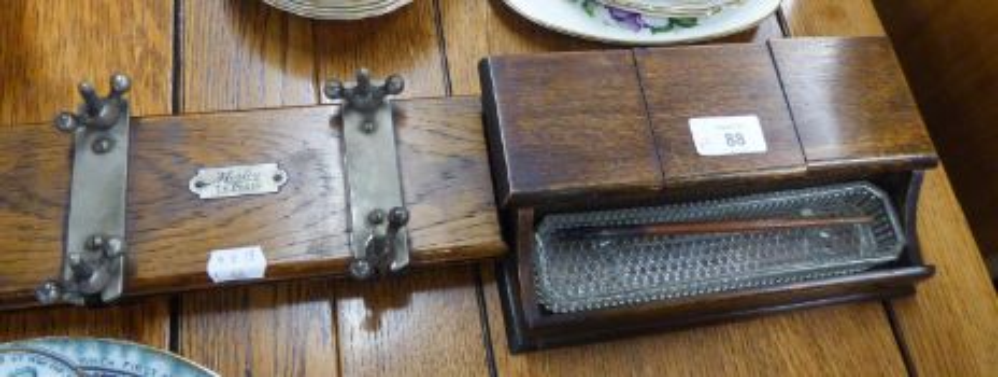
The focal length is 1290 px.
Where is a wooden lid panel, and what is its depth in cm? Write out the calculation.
Position in the image: (566, 126)
Endpoints: (482, 100), (654, 151)
Apparent size = √((654 - 482)² + (151 - 100)²) = 179 px
Physical size ≈ 10.9 cm
Distance from the camera = focal length · physical size / apparent size = 1290 · 10.9 / 179 = 78.6 cm
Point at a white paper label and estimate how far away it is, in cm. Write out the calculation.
Position in the image: (728, 134)
Endpoints: (691, 132), (764, 136)
Apparent size = √((764 - 691)² + (136 - 132)²) = 73 px
Physical size ≈ 4.5 cm
Distance from the camera = focal length · physical size / apparent size = 1290 · 4.5 / 73 = 79.5 cm
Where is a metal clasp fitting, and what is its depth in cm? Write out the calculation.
Position in the image: (95, 199)
Endpoints: (84, 304), (112, 76)
Apparent size = √((112 - 84)² + (304 - 76)²) = 230 px
Physical size ≈ 13.3 cm
Distance from the camera = focal length · physical size / apparent size = 1290 · 13.3 / 230 = 74.6 cm
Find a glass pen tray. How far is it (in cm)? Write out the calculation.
Position in the image: (713, 246)
Endpoints: (536, 268), (897, 220)
Apparent size = √((897 - 536)² + (268 - 220)²) = 364 px
Physical size ≈ 23.5 cm
Distance from the camera = focal length · physical size / apparent size = 1290 · 23.5 / 364 = 83.3 cm
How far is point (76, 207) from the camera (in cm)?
74.2
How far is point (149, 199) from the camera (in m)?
0.755
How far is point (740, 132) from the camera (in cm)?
80.3
